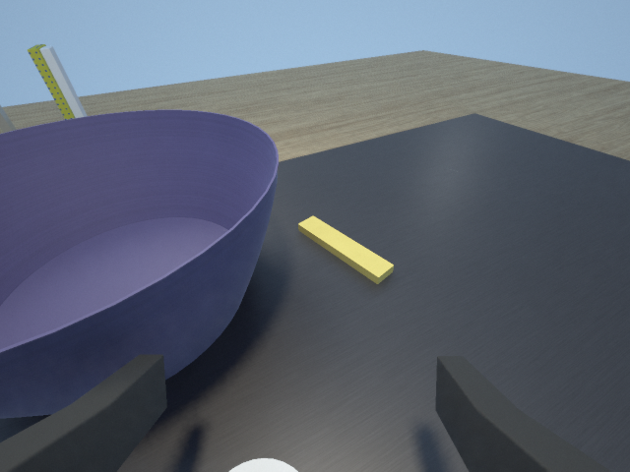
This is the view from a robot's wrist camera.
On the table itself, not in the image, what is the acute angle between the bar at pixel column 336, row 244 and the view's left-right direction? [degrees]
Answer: 48
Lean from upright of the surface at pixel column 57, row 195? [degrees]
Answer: 21
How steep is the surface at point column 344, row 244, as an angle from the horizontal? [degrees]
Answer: 0
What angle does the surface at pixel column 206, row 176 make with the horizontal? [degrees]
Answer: 69
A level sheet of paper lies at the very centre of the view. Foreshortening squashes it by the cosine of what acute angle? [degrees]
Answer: 51
